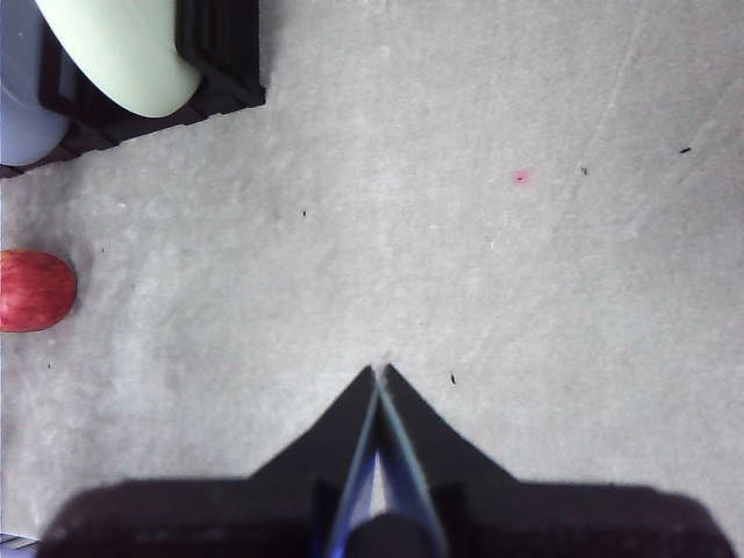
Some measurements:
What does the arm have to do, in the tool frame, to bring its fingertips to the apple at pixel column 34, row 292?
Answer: 28.9 cm to the left; 9.9 cm down; 29.1 cm forward
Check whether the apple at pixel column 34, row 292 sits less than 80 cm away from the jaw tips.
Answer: yes
